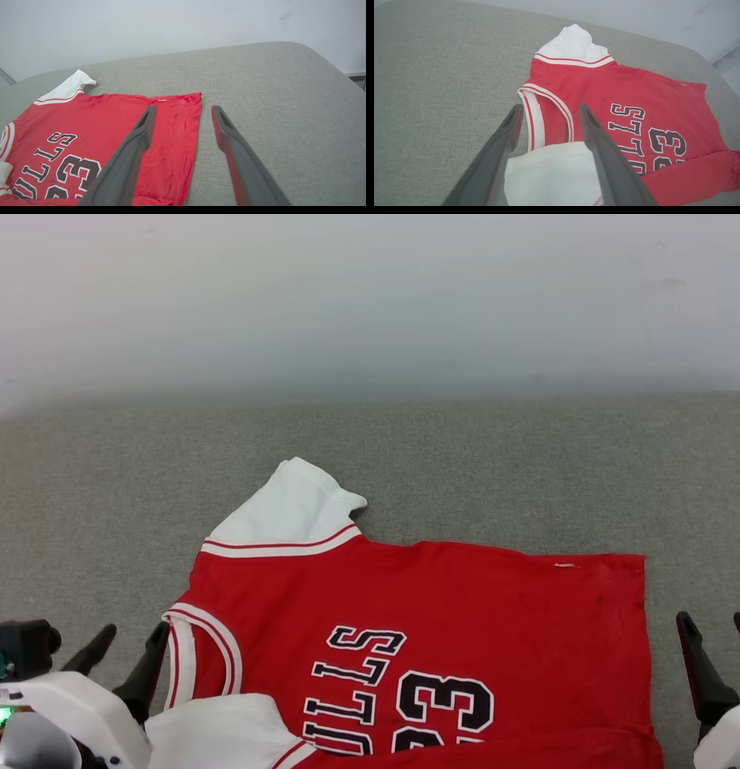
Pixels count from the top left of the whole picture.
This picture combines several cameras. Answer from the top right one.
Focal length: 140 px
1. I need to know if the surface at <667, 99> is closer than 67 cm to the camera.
yes
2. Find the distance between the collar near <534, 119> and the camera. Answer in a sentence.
The depth is 20.3 cm.
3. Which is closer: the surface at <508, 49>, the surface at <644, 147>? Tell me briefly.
Closer: the surface at <644, 147>
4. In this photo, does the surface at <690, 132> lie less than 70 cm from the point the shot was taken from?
yes
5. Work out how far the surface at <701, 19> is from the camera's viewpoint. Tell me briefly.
Approximately 61.1 cm.
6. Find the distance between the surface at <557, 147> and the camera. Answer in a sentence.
I'd say 18.1 cm.
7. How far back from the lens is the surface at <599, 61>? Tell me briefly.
29.1 cm from the camera.
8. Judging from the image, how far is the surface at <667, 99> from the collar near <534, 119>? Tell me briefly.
28.8 cm or so.
